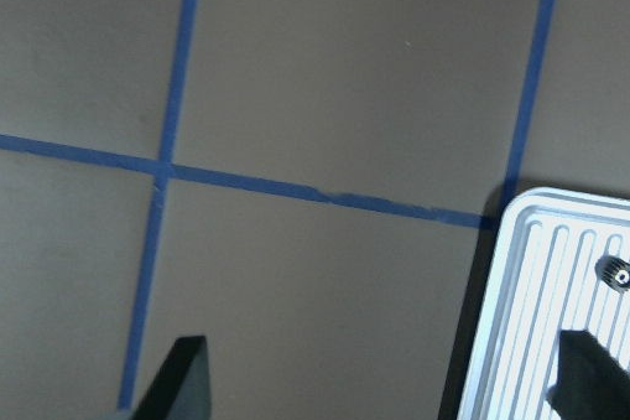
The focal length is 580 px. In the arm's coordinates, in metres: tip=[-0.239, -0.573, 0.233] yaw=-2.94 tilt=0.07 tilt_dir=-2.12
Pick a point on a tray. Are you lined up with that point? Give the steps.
Tray: pixel (545, 314)
Going straight down, the gripper lands at: (338, 202)
Error right in the picture ≈ 0.148 m
Error up in the picture ≈ -0.086 m
Picture right, in the arm's axes = (cos(yaw), sin(yaw)) = (cos(-2.94), sin(-2.94)) = (-0.980, -0.200)
Picture up, in the arm's axes = (-sin(yaw), cos(yaw)) = (0.200, -0.980)
Move = error right * picture right + error up * picture up = 0.148 * (-0.980, -0.200) + (-0.086) * (0.200, -0.980) = (-0.162, 0.055) m
Goal = tip + move = (-0.239, -0.573) + (-0.162, 0.055) = (-0.401, -0.518) m
Distance to move = sqrt((-0.162)^2 + 0.055^2) = 0.171 m
Lined up (within 0.02 m)? 0.171 >= 0.02, so no
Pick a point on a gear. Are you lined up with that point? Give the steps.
Gear: pixel (618, 271)
Going straight down, the gripper lands at: (338, 202)
Error right in the picture ≈ 0.198 m
Error up in the picture ≈ -0.056 m
Picture right, in the arm's axes = (cos(yaw), sin(yaw)) = (cos(-2.94), sin(-2.94)) = (-0.980, -0.200)
Picture up, in the arm's axes = (-sin(yaw), cos(yaw)) = (0.200, -0.980)
Move = error right * picture right + error up * picture up = 0.198 * (-0.980, -0.200) + (-0.056) * (0.200, -0.980) = (-0.205, 0.015) m
Goal = tip + move = (-0.239, -0.573) + (-0.205, 0.015) = (-0.444, -0.558) m
Distance to move = sqrt((-0.205)^2 + 0.015^2) = 0.206 m
Lined up (within 0.02 m)? 0.206 >= 0.02, so no
